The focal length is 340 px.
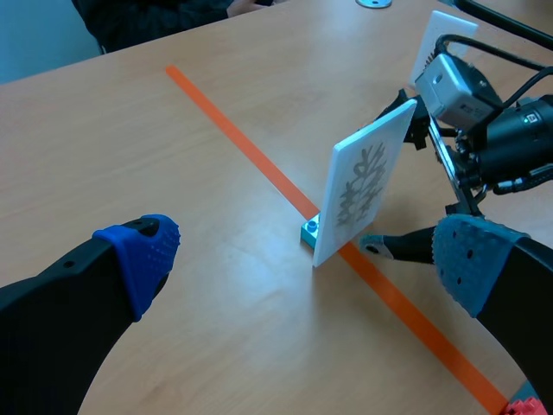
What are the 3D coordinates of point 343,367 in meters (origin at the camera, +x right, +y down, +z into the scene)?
(0.053, 0.127, 0.281)

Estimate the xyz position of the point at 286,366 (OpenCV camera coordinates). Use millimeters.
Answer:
(6, 126, 281)

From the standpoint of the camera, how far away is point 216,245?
1.131 feet

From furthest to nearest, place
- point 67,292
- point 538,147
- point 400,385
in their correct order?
point 400,385, point 538,147, point 67,292

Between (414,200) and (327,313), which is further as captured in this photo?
(414,200)

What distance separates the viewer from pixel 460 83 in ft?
0.714

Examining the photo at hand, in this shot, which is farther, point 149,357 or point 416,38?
point 416,38

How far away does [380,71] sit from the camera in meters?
0.522

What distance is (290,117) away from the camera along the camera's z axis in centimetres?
45.8

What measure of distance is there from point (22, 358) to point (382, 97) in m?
0.506

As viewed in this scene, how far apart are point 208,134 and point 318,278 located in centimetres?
23.7

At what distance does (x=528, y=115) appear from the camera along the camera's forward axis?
9.15 inches

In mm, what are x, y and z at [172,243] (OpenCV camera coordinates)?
(-34, 9, 108)

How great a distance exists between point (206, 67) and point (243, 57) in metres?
0.061

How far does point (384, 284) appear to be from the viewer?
0.322 metres

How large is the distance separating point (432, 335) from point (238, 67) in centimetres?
44.9

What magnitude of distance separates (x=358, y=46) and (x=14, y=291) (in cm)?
60.5

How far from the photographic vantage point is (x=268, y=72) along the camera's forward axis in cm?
51.6

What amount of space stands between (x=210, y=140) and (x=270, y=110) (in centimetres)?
9.6

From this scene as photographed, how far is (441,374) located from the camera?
277 millimetres

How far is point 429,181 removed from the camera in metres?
0.398

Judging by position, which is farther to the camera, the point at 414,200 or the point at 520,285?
the point at 414,200

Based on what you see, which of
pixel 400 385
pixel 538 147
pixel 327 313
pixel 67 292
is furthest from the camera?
pixel 327 313
